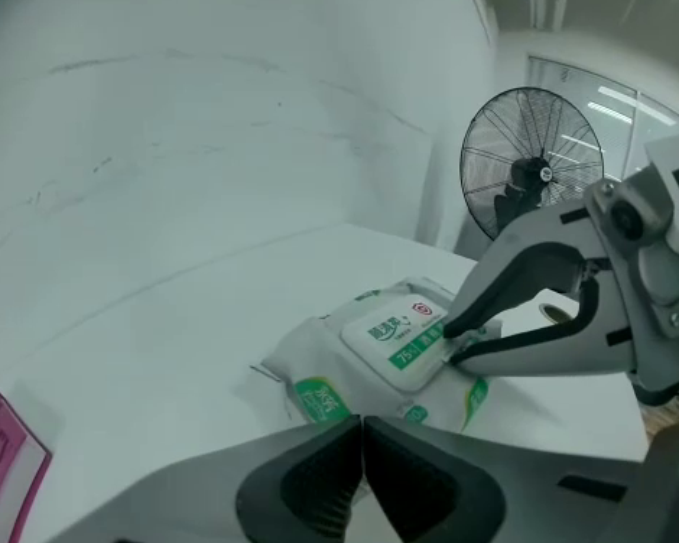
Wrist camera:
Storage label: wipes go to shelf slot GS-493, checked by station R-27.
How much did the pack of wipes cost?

The photo doesn't show what the wipes cost, so I can't tell.

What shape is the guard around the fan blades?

The fan's guard is round.

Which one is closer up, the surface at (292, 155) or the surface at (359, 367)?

the surface at (359, 367)

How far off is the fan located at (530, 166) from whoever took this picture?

approx. 78.8 cm

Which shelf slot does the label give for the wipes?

The label gives shelf slot GS-493 for the wipes.

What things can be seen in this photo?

There is a pack of wipes on a white table, two gripper jaws, a fan, a pink-edged object and a roll of tape or similar ring.

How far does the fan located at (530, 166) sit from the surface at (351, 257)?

approx. 107.8 cm

